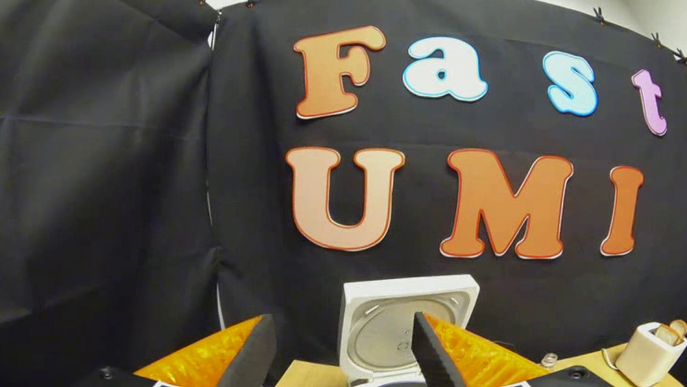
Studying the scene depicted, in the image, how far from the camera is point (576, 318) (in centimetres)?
60.1

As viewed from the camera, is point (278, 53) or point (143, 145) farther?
point (278, 53)

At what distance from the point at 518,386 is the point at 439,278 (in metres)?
0.41

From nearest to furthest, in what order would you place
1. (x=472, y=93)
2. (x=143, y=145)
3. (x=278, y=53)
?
(x=143, y=145) < (x=472, y=93) < (x=278, y=53)

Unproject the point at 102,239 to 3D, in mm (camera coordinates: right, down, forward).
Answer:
(-529, 112, 480)

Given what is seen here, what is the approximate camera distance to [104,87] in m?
0.46

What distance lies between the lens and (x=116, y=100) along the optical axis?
507 millimetres

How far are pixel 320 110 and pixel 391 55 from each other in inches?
10.52

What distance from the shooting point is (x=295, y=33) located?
2.627ft

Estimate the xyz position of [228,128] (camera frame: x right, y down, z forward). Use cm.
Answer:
(-35.9, -23.0, 85.4)

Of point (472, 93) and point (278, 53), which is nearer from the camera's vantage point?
point (472, 93)

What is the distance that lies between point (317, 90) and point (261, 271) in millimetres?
646

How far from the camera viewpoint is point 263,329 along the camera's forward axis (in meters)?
0.13

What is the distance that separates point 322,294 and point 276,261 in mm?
185

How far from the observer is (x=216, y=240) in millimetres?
887

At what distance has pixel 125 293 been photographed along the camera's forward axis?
52.4 cm

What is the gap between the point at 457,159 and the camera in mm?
690

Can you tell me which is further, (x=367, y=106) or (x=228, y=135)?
(x=228, y=135)

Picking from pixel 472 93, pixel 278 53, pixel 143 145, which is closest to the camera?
pixel 143 145

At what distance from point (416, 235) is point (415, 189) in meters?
0.13

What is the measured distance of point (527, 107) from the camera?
0.65m

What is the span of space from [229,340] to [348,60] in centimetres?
82.7

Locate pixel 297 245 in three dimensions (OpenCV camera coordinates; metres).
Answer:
(-0.134, 0.172, 0.843)
